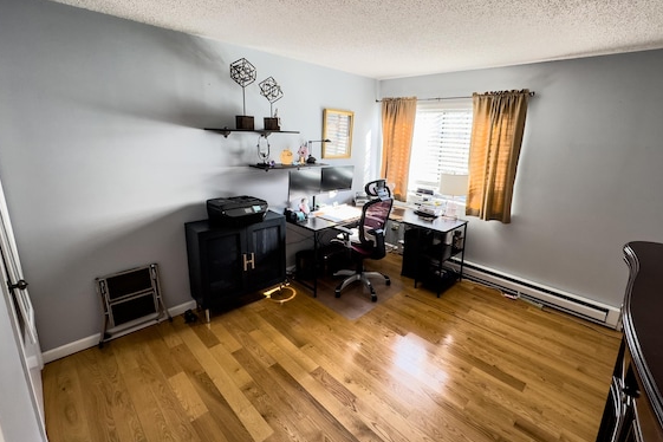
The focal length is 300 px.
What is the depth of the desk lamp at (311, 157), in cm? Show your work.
Endpoints: (315, 140), (315, 163)
Physical span ≈ 25.5 cm
Apparent span = 163 − 140 = 23 px
Distance = focal length × physical span / apparent span = 300 × 25.5 / 23 = 332.6 cm
